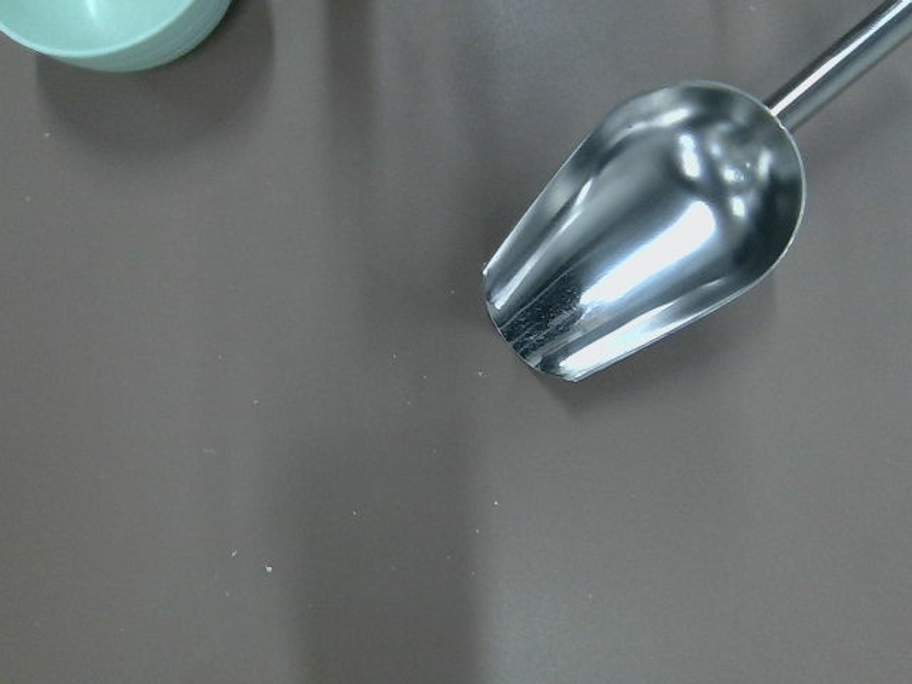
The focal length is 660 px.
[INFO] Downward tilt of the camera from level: 83°
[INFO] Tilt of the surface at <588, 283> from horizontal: 10°
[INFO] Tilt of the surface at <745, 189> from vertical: 61°
